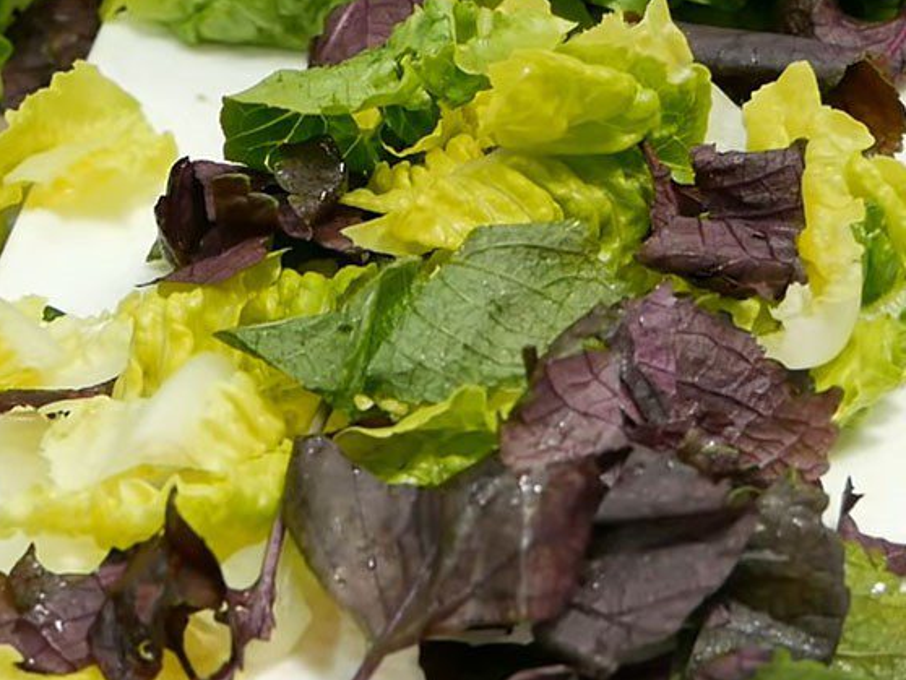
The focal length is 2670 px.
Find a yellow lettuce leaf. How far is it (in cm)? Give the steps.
Location: (825, 210)
Edge pixels: (806, 64), (822, 362)
Size in the image = sqrt((822 - 806)^2 + (362 - 64)^2) = 298 px
Actual size ≈ 5.9 cm
Depth = focal length * actual size / size in the image = 2670 * 5.9 / 298 = 52.9 cm
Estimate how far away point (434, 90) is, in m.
0.534
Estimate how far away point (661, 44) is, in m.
0.531
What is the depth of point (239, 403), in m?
0.495
